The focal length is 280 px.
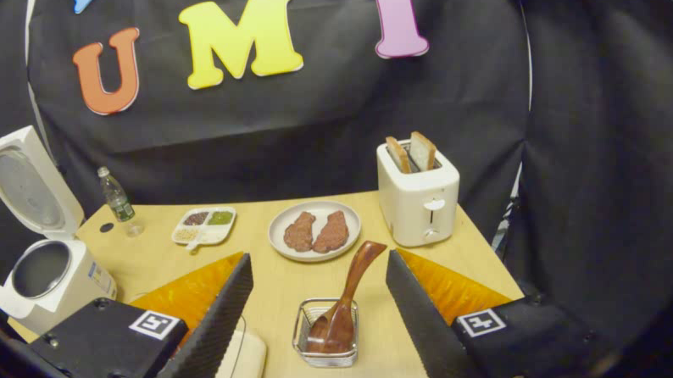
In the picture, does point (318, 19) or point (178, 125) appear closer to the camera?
point (318, 19)

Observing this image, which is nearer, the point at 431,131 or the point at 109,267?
the point at 109,267

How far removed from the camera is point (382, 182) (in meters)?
0.572

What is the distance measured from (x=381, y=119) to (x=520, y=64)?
0.556 meters

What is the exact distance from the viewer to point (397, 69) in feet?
2.286

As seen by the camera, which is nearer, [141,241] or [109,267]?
[109,267]

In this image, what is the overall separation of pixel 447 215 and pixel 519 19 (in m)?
0.811

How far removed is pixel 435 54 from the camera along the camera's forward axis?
0.674 metres

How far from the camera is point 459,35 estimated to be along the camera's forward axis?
2.099 ft

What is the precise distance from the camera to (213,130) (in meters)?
0.746

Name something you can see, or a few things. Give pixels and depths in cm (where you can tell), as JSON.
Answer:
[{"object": "water bottle", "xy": [118, 199]}, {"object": "small divided dish", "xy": [203, 225], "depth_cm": 64.1}, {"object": "cooker", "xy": [52, 276]}, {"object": "wooden table", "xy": [175, 264], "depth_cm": 52.1}, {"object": "white toaster", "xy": [418, 194], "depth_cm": 43.9}, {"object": "wire chopstick holder", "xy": [325, 346]}]

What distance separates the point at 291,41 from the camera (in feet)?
2.139

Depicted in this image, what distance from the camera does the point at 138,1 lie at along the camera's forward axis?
1.558ft

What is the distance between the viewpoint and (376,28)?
0.636m

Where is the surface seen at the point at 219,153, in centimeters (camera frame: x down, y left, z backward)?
(-11.6, 36.3, -78.2)

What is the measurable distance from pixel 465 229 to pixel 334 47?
0.623 meters

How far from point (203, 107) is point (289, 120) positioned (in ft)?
0.899

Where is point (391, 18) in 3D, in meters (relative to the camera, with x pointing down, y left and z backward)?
(-0.539, -0.169, -0.620)
